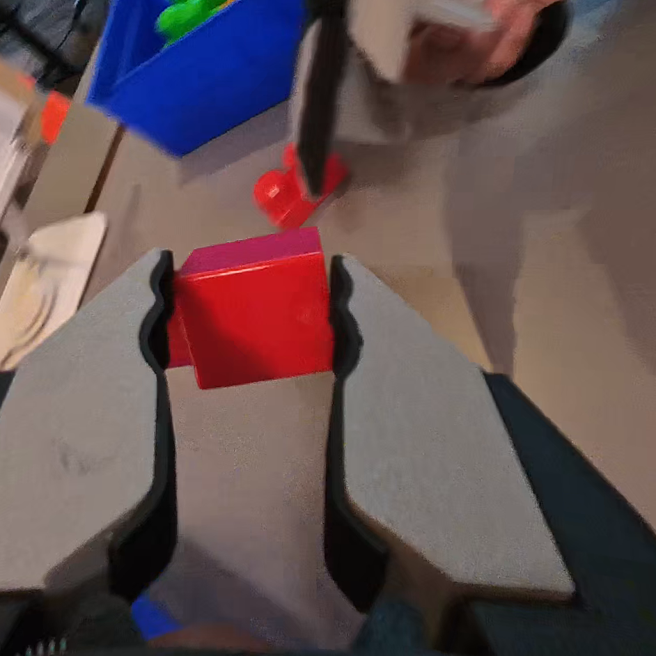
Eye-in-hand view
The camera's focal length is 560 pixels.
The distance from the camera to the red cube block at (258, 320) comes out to five inches.
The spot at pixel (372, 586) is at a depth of three inches.
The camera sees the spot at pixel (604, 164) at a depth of twelve inches.
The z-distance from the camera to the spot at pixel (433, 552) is three inches.
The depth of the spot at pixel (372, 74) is eleven inches.
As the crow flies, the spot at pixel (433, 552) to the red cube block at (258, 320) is three inches.
